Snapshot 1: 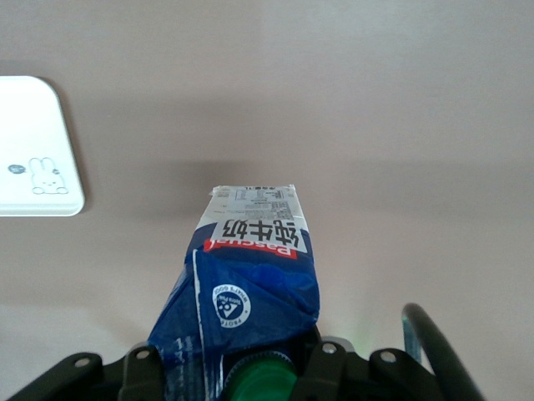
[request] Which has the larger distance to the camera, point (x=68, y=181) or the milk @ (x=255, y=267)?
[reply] point (x=68, y=181)
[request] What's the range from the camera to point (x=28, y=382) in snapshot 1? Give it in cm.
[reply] 73.6 cm
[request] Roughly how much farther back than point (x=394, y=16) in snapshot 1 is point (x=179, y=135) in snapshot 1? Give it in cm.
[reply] 7.4 cm
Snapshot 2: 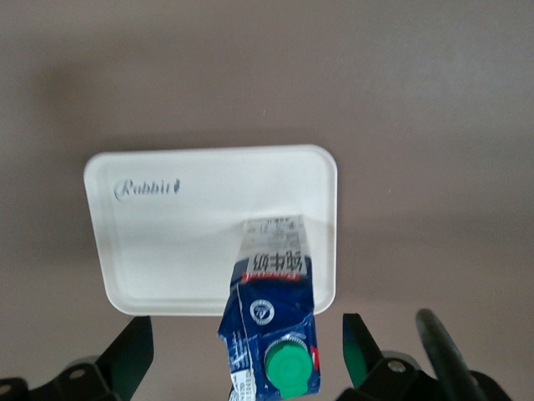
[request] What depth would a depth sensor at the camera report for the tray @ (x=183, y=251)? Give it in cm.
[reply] 42.1 cm
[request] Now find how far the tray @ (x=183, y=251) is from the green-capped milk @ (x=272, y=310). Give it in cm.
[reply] 23.0 cm
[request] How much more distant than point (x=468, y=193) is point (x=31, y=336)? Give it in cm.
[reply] 9.4 cm
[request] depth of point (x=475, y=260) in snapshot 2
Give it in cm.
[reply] 40.5 cm
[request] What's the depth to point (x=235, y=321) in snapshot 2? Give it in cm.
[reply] 21.8 cm
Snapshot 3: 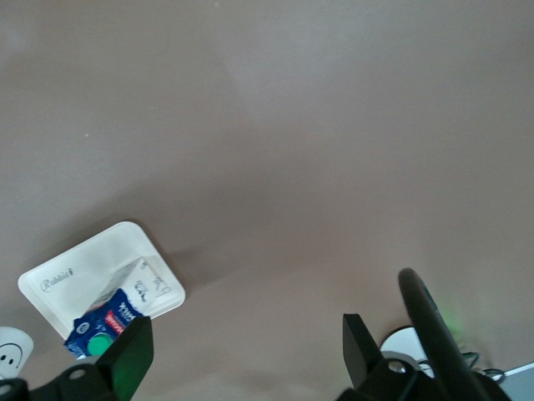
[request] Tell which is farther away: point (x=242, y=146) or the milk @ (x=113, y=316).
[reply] point (x=242, y=146)
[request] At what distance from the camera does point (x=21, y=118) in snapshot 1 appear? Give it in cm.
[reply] 48.0 cm
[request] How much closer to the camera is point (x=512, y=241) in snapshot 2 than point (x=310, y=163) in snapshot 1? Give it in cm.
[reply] 10.5 cm
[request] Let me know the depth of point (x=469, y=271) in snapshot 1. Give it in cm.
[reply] 57.2 cm
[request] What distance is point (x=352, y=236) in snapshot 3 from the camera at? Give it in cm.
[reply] 66.1 cm
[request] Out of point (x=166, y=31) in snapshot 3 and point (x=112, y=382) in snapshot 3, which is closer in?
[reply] point (x=112, y=382) in snapshot 3
